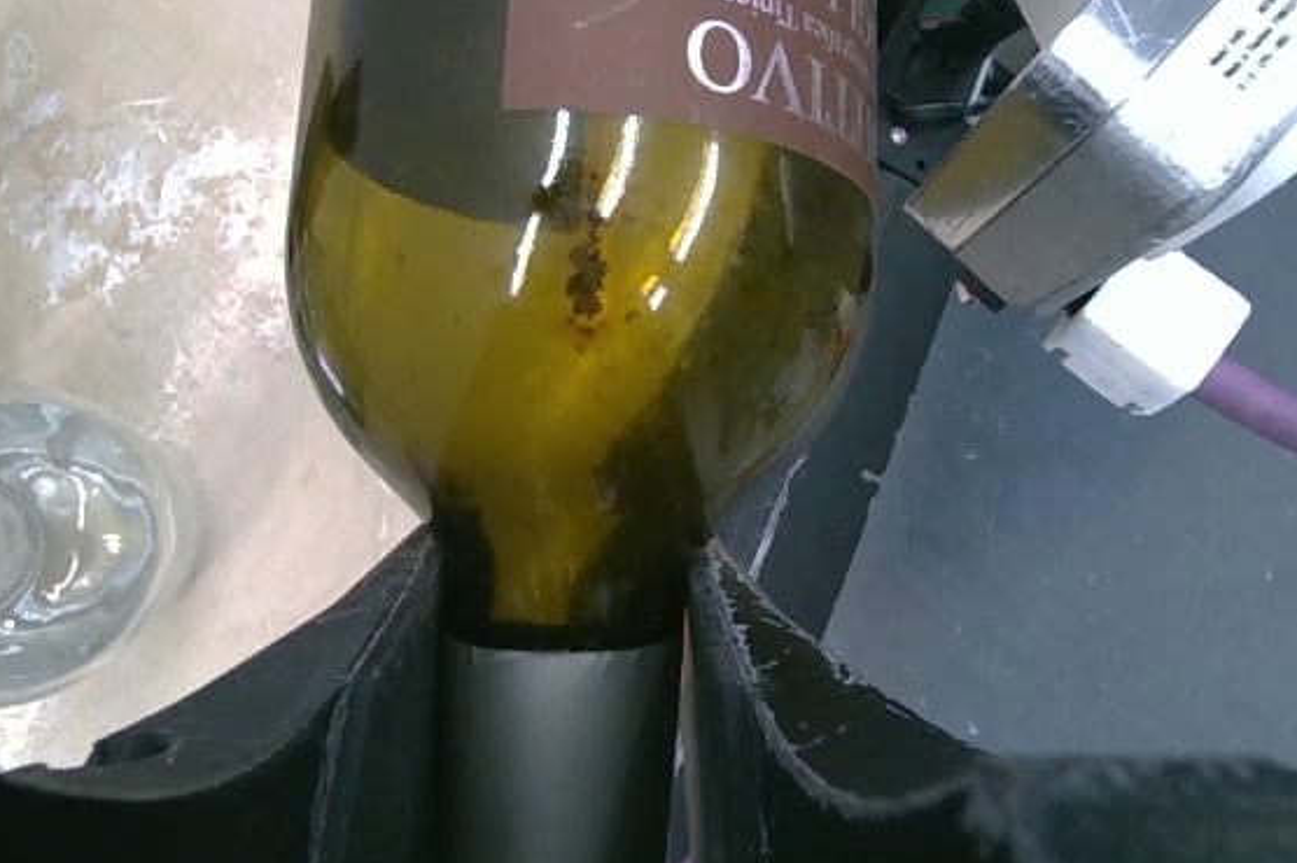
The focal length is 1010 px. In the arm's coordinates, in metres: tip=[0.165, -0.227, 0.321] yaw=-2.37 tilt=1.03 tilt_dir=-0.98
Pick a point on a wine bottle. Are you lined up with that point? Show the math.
Wine bottle: pixel (582, 213)
Going straight down, the gripper lands at: (568, 539)
Offset right in the image ≈ -0.010 m
Offset up in the image ≈ 0.035 m
Image right, in the arm's axes = (cos(yaw), sin(yaw)) = (cos(-2.37), sin(-2.37)) = (-0.717, -0.697)
Image up, in the arm's axes = (-sin(yaw), cos(yaw)) = (0.697, -0.717)
Move = offset right × image right + offset up × image up = -0.010 × (-0.717, -0.697) + 0.035 × (0.697, -0.717) = (0.032, -0.018) m
Target = tip + move = (0.165, -0.227) + (0.032, -0.018) = (0.197, -0.245) m
Distance to move = √(0.032² + (-0.018)²) = 0.037 m
Lined up (within 0.02 m)? 0.037 ≥ 0.02, so no
